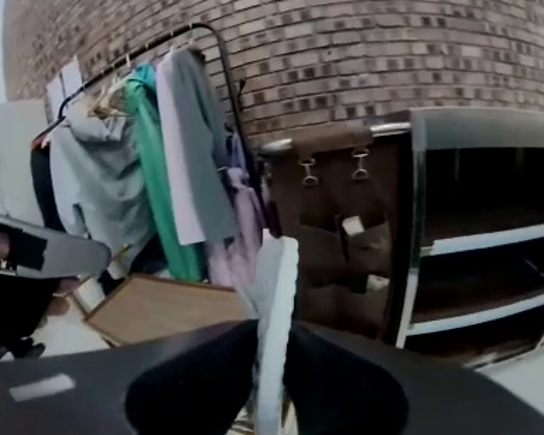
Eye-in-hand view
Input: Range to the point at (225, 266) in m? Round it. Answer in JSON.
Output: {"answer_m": 0.79}
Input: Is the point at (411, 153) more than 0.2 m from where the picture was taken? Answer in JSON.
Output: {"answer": true}
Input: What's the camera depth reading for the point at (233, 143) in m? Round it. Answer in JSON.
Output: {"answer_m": 0.69}
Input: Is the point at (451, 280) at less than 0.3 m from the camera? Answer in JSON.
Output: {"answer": false}
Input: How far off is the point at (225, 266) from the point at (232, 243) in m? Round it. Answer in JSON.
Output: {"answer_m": 0.11}
